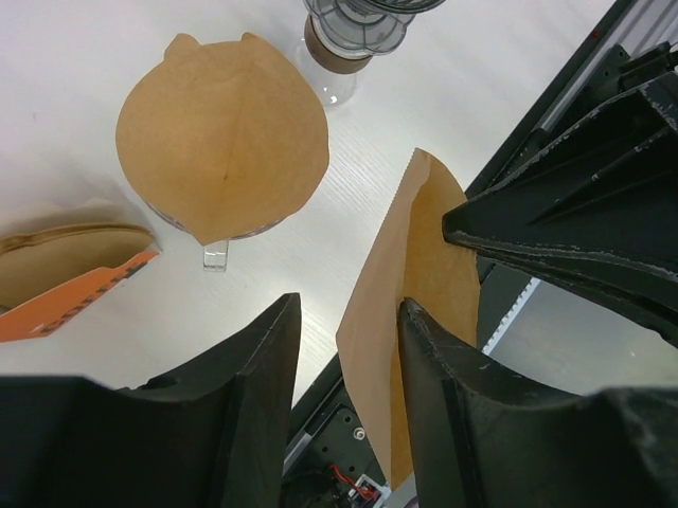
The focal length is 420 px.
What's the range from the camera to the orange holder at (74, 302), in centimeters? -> 35.0 cm
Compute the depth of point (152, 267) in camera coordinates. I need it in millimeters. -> 415 mm
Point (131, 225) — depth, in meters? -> 0.379 m
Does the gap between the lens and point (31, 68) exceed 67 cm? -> Nope
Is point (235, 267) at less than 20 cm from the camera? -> Nope
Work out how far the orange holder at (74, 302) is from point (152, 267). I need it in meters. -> 0.080 m
